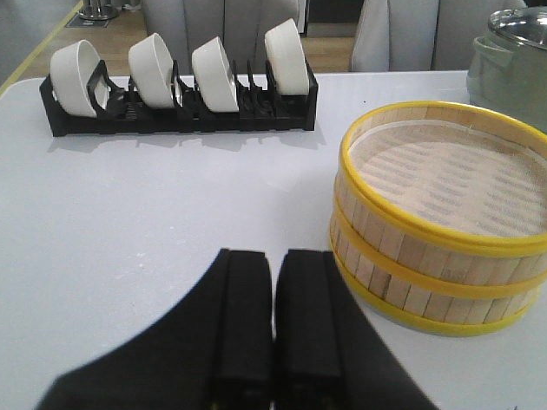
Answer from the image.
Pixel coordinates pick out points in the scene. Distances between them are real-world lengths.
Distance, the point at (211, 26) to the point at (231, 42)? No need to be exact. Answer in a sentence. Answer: I'd say 8 cm.
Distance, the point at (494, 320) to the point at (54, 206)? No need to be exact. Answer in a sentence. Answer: I'd say 49 cm.
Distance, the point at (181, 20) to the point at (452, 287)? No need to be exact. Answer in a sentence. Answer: I'd say 129 cm.
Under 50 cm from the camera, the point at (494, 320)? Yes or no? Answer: Yes
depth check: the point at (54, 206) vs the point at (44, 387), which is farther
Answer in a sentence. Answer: That's the point at (54, 206).
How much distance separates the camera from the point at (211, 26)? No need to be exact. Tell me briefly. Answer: Approximately 141 cm.
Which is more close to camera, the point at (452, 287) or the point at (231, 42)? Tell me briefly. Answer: Closer: the point at (452, 287)
